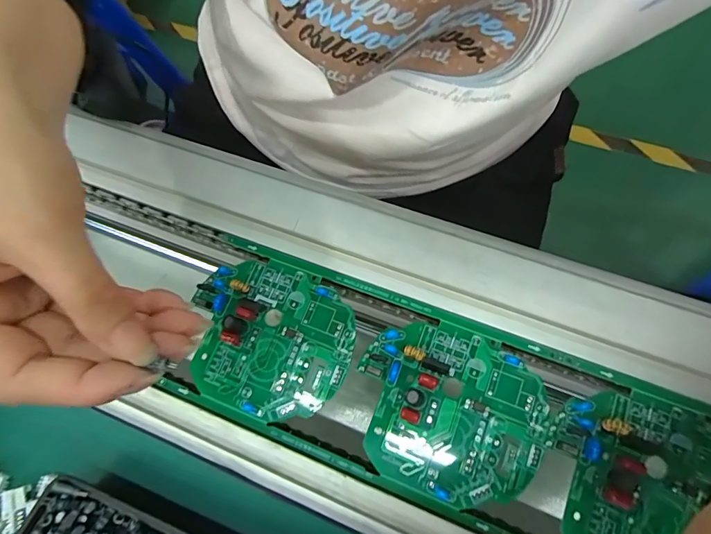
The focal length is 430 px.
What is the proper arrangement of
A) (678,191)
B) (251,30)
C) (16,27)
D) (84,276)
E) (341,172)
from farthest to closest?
(678,191), (341,172), (251,30), (16,27), (84,276)

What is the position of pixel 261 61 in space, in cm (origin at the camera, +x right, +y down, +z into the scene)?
(-6.7, -14.7, 30.7)

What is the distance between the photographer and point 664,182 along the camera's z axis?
3.325 ft

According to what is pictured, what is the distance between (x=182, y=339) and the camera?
17.4 cm

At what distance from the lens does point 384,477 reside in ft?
0.70

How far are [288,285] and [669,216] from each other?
107.5 centimetres

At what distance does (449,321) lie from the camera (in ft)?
0.77

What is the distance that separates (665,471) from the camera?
201 millimetres

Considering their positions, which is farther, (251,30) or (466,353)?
(251,30)

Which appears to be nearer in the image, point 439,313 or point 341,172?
point 439,313

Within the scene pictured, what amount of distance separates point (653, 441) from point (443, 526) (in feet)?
0.36

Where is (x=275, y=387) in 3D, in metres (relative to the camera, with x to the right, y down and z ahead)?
(-0.044, 0.066, 0.234)

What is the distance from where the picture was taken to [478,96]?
239 mm

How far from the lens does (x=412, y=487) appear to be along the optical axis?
8.33 inches

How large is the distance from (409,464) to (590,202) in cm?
106.1

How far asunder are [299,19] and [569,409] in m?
0.25

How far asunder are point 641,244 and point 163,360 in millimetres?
1123

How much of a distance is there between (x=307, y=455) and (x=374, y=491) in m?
0.04

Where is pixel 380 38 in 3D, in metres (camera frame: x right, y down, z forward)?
(0.013, -0.113, 0.212)

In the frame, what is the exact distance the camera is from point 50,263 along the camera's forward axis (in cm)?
14.8

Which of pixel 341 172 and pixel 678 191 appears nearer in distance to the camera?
pixel 341 172

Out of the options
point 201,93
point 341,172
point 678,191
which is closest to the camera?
point 341,172

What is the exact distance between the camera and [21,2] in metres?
0.21
